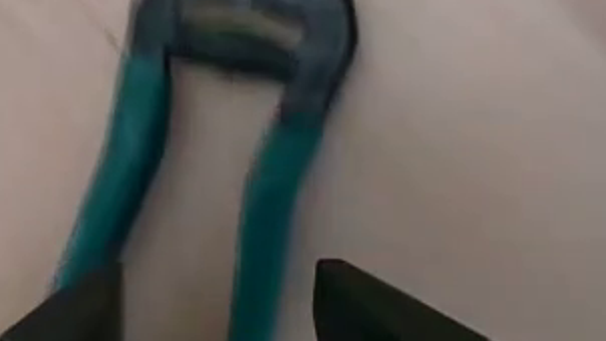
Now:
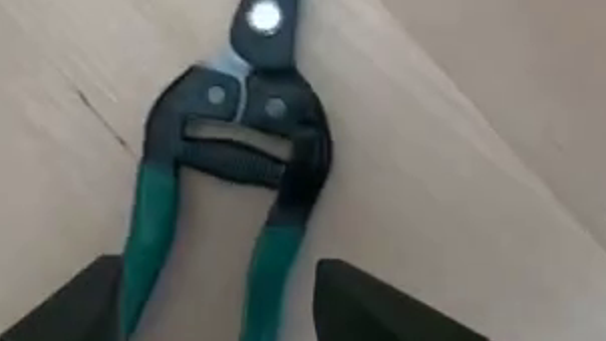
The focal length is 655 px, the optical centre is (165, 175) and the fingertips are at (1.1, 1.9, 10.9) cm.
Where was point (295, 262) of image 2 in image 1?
[307, 178]
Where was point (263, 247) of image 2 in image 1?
[267, 160]
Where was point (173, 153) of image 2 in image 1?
[164, 44]
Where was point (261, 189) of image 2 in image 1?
[268, 80]
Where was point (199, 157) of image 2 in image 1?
[194, 47]
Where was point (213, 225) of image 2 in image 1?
[210, 125]
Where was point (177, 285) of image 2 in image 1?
[168, 194]
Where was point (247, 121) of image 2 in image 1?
[253, 0]
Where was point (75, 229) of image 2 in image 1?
[53, 139]
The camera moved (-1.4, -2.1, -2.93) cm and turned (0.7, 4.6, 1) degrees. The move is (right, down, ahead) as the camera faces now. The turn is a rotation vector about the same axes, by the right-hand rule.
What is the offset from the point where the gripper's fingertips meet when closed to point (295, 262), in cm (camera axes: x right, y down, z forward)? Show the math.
Same point in image 1: (307, 178)
Lens distortion: small
Corrected for the turn = (307, 178) rotated by (-0.7, -4.6, -1) degrees = (253, 184)
Parallax in y = 184 - 262 = -78 px
Pixels from centre = 184 - 175 = 9 px
Depth = (focal length * move down - pixels from centre * move ahead) / parallax = (655 * (-2.1) - 9 * (-2.93)) / (-78) = (-1375.5 - (-26.37)) / (-78) = -1349.13 / (-78) = 17.3 cm
Right of the camera = (x - centre x) * depth / focal length = (295 - 165) * 17.3 / 655 = 3.4 cm
Down from the camera = (y - centre y) * depth / focal length = (262 - 175) * 17.3 / 655 = 2.3 cm
Offset = (right, down, depth) - fingertips = (3.4, 2.3, 17.3) - (1.1, 1.9, 10.9) = (2.3, 0.4, 6.4) cm
Between the fingers? no
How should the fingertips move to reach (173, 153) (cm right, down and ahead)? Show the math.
Same point in image 1: (164, 44)
Lens distortion: small
Corrected for the turn = (164, 44) rotated by (-0.7, -4.6, -1) degrees = (109, 52)
Parallax in y = 52 - 153 = -101 px
Pixels from centre = 52 - 175 = -123 px
Depth = (focal length * move down - pixels from centre * move ahead) / parallax = (655 * (-2.1) - (-123) * (-2.93)) / (-101) = (-1375.5 - 360.39) / (-101) = -1735.89 / (-101) = 17.2 cm
Right of the camera = (x - centre x) * depth / focal length = (173 - 165) * 17.2 / 655 = 0.2 cm
Down from the camera = (y - centre y) * depth / focal length = (153 - 175) * 17.2 / 655 = -0.6 cm
Offset = (right, down, depth) - fingertips = (0.2, -0.6, 17.2) - (1.1, 1.9, 10.9) = (-0.9, -2.5, 6.3) cm
Between the fingers? no
